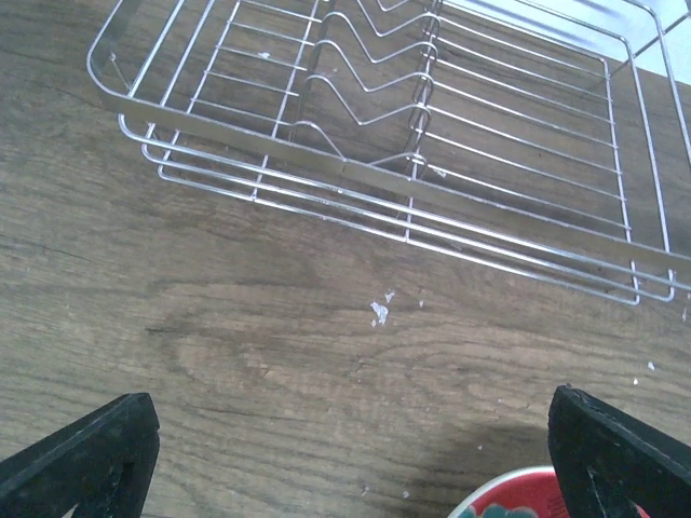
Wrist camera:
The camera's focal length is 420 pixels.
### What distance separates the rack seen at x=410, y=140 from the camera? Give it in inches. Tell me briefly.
From where the picture was taken, the rack seen at x=410, y=140 is about 14.6 inches away.

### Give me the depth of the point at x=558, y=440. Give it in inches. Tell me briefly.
The point at x=558, y=440 lies at roughly 3.6 inches from the camera.

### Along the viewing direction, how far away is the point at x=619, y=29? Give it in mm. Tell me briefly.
The depth of the point at x=619, y=29 is 465 millimeters.

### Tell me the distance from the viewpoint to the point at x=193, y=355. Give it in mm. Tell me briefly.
From the viewpoint of this photo, the point at x=193, y=355 is 262 millimeters away.

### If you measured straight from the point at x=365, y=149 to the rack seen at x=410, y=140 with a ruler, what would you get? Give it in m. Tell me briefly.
The 3D distance between the point at x=365, y=149 and the rack seen at x=410, y=140 comes to 0.045 meters.

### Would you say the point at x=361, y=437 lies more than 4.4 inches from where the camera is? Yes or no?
yes

